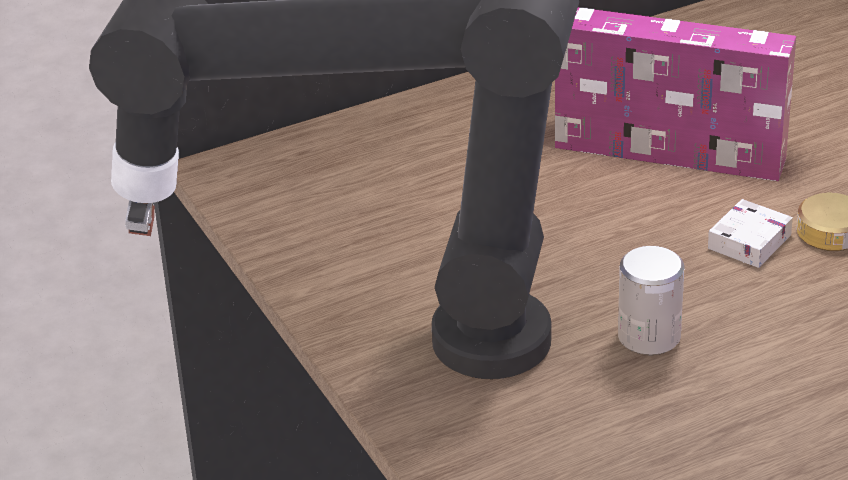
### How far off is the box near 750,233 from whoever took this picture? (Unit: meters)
2.49

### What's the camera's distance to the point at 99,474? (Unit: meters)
3.60

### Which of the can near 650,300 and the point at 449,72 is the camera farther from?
point at 449,72

